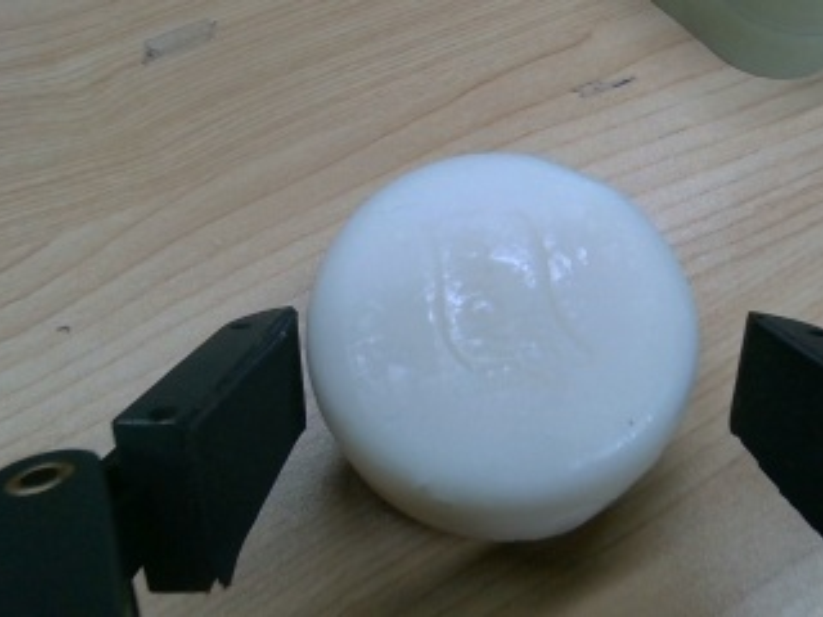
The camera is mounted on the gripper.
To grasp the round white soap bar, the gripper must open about 6 cm.
